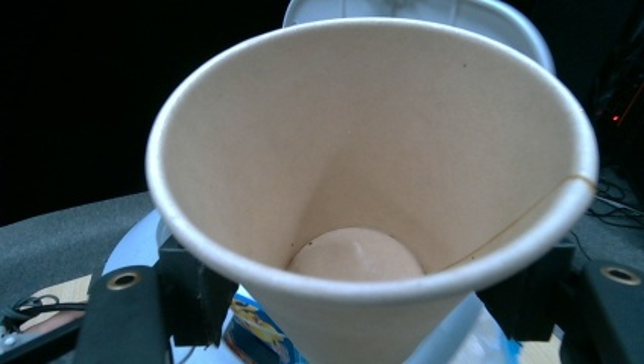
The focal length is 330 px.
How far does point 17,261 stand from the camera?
128.3cm

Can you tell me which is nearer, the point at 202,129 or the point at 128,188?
the point at 202,129

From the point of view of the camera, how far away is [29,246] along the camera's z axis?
1341mm

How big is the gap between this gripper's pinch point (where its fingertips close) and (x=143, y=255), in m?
0.13

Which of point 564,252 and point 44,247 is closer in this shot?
point 564,252

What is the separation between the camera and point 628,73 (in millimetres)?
1445

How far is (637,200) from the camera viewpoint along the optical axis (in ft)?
4.89

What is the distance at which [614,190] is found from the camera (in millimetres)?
1563

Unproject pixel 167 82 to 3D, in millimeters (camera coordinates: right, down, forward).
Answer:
(-589, -388, 1265)

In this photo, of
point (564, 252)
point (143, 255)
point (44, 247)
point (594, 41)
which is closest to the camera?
point (564, 252)

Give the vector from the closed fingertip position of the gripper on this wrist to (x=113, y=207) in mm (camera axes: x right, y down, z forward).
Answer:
(-971, 103, 1406)

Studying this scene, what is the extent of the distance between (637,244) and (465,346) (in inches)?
66.81

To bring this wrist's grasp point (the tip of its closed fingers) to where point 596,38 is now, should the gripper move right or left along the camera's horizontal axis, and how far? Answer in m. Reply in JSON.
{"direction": "right", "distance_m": 0.896}

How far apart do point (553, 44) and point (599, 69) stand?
0.542 feet

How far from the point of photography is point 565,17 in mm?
1091

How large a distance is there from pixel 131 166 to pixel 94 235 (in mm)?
329

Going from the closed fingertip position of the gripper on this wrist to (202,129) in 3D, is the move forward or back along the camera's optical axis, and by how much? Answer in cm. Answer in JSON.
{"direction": "back", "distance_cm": 3.7}

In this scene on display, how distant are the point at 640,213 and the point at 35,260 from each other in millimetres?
2516

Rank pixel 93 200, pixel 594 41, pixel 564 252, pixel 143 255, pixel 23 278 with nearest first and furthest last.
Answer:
pixel 564 252
pixel 143 255
pixel 594 41
pixel 23 278
pixel 93 200

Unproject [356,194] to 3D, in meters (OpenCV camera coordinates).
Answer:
(0.015, 0.005, 0.138)

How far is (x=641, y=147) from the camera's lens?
146.6 centimetres

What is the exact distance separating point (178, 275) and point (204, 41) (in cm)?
134.4

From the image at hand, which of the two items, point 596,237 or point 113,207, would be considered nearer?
point 596,237

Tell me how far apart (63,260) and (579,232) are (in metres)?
2.11

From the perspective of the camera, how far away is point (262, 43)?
0.08 meters

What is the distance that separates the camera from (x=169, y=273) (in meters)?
0.07

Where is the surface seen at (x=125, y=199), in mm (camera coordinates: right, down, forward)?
(-925, 78, 1553)
